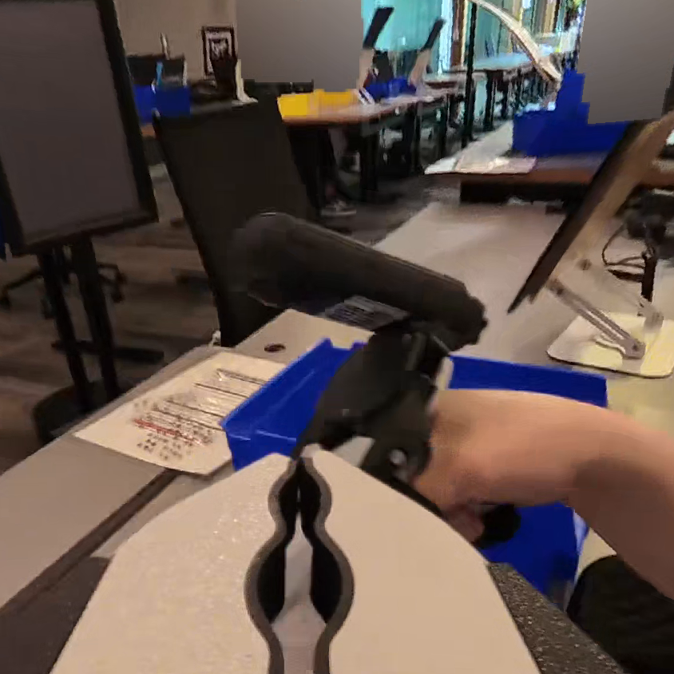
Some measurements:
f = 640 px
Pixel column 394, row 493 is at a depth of 11cm.
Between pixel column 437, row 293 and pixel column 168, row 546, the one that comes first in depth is pixel column 168, row 546.
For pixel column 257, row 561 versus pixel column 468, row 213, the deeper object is pixel column 468, row 213.
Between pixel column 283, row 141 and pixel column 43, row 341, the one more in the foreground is pixel column 283, row 141.
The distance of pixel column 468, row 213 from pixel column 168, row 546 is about 188cm.
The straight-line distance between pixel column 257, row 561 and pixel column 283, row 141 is 162cm.
